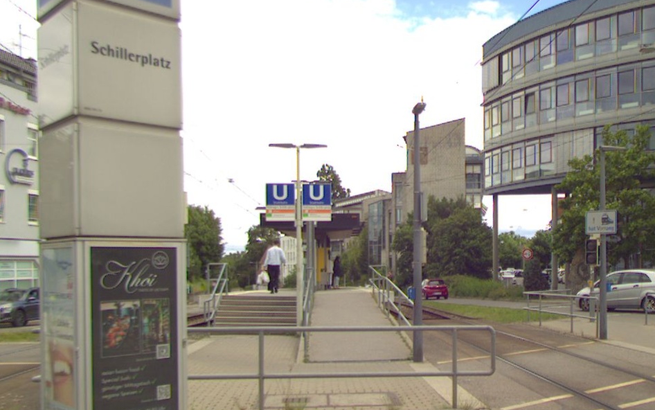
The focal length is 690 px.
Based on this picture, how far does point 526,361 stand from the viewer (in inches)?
426

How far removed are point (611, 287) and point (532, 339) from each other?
12.2 m

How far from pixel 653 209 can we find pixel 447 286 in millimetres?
22071

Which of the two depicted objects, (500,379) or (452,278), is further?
(452,278)

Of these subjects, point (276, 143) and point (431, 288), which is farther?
point (431, 288)

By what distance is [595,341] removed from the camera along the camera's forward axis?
13.7 meters

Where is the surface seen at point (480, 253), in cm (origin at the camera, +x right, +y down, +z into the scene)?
(1327, 396, 5807)

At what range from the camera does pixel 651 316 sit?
20459 millimetres

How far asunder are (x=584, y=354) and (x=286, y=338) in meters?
6.98

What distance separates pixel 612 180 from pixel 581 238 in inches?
130

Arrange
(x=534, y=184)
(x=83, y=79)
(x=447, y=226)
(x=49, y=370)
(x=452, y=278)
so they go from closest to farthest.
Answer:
(x=83, y=79) < (x=49, y=370) < (x=534, y=184) < (x=452, y=278) < (x=447, y=226)

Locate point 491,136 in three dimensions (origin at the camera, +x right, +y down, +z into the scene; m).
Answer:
(12.39, -4.91, 51.09)

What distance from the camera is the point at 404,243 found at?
71.5 m

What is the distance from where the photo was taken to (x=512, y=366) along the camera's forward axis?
1031 cm

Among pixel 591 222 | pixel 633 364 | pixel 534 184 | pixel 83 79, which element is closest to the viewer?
pixel 83 79

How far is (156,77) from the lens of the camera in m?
5.05

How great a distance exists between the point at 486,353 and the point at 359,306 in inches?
298

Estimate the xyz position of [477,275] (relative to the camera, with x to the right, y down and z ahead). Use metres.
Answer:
(11.36, 5.14, 50.71)

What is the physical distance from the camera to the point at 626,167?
33.8 meters

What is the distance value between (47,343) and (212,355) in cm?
745

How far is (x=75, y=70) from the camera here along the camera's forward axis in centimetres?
469

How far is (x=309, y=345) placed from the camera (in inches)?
507

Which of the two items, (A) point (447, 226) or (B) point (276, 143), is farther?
(A) point (447, 226)
